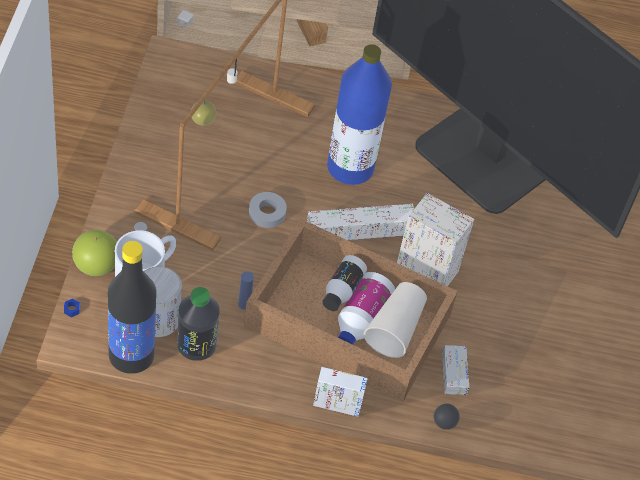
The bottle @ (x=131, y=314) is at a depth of 7.9 feet.
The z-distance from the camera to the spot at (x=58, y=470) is 10.2 feet.
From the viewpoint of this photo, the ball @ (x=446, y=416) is 8.3 feet away.
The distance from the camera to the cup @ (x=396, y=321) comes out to 8.4 feet.
